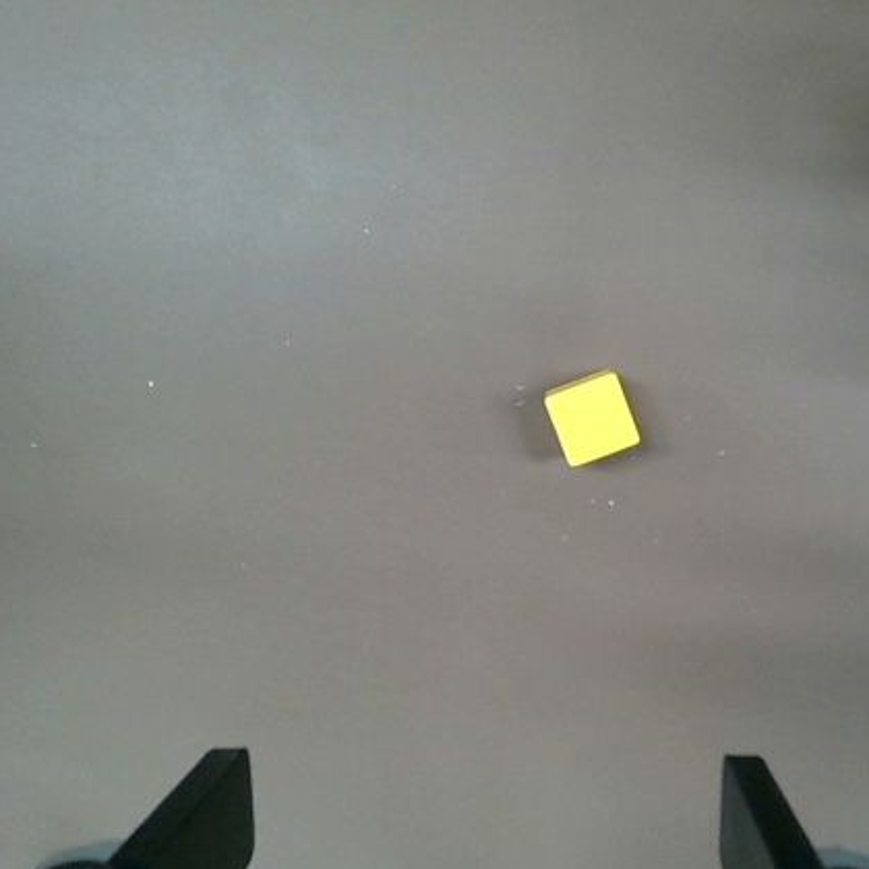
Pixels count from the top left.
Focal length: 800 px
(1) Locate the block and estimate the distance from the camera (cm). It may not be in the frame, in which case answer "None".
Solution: (590, 418), 53 centimeters
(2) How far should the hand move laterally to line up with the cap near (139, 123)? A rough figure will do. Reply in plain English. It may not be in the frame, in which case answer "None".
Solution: None
